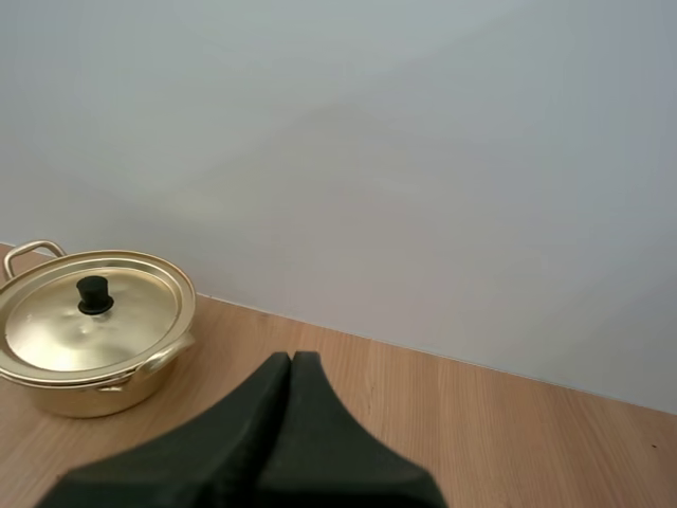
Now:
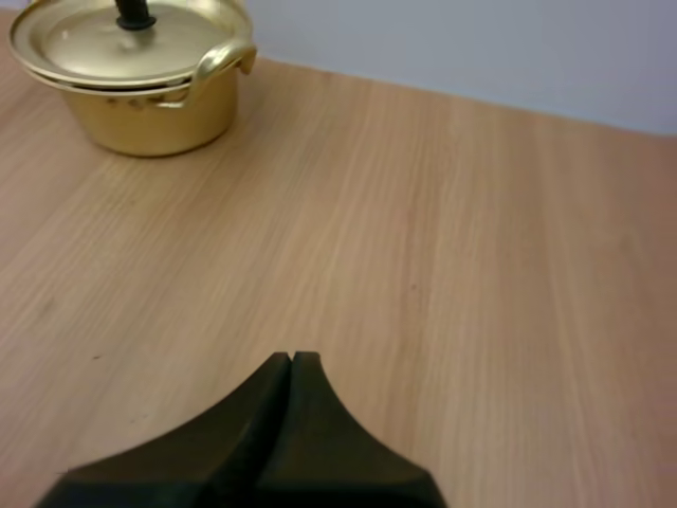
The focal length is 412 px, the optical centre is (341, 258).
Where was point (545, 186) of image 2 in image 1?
[444, 442]
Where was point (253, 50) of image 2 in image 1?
[191, 343]
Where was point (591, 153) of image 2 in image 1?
[485, 402]
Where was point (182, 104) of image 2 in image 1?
[123, 388]
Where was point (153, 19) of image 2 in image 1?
[111, 302]
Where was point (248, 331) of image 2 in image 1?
out of view
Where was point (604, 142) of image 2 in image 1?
[496, 388]
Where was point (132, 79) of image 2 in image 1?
[80, 374]
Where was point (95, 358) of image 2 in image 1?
out of view
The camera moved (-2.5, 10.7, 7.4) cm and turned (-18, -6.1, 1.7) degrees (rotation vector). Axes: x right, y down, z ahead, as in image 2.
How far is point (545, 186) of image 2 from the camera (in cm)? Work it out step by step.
In image 1: (444, 442)
Lens distortion: small
With the camera's turn undone = (444, 442) rotated by (18, 6.1, -1.7) degrees = (485, 302)
Disparity in y = 302 - 186 = 116 px
Pixels from centre = 302 - 258 = 44 px
Depth = (focal length * move down - pixels from centre * move ahead) / disparity = (412 * 10.7 - 44 * 7.4) / 116 = (4408.4 - 325.6) / 116 = 4082.8 / 116 = 35.2 cm
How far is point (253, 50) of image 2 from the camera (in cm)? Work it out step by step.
In image 1: (191, 343)
Lens distortion: small
With the camera's turn undone = (191, 343) rotated by (18, 6.1, -1.7) degrees = (242, 215)
Disparity in y = 215 - 50 = 165 px
Pixels from centre = 215 - 258 = -43 px
Depth = (focal length * move down - pixels from centre * move ahead) / disparity = (412 * 10.7 - (-43) * 7.4) / 165 = (4408.4 - (-318.2)) / 165 = 4726.6 / 165 = 28.6 cm
